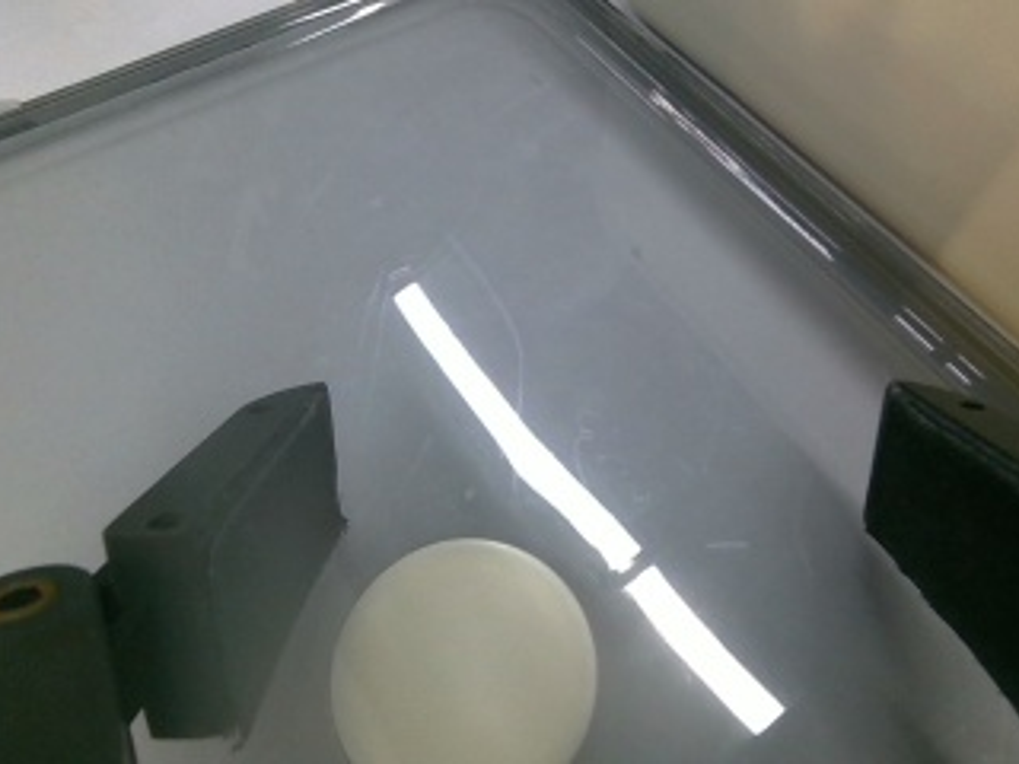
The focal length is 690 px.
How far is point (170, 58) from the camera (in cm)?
16.2
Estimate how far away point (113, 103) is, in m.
0.154
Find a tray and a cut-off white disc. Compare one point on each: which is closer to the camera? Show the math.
Tray: pixel (186, 240), depth ≈ 13.5 cm
Cut-off white disc: pixel (463, 654), depth ≈ 9.4 cm
Compare the depths: 9.4 < 13.5
Answer: cut-off white disc
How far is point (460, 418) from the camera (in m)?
0.116
